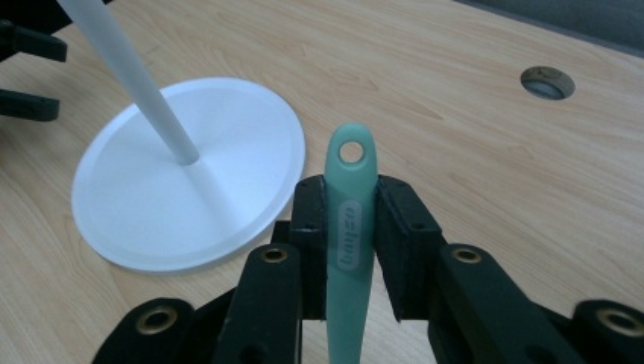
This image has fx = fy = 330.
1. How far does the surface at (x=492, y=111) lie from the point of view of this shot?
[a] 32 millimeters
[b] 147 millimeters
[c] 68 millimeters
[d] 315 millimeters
d
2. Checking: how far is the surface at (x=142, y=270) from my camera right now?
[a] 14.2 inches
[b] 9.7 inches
b
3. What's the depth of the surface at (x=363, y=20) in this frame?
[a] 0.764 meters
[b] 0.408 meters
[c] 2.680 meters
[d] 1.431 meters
b
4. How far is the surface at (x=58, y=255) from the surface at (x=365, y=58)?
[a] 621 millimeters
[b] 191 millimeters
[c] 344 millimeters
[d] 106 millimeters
c
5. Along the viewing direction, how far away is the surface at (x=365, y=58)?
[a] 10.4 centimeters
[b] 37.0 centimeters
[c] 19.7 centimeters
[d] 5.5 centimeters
b
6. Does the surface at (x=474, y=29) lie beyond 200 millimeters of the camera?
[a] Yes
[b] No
a
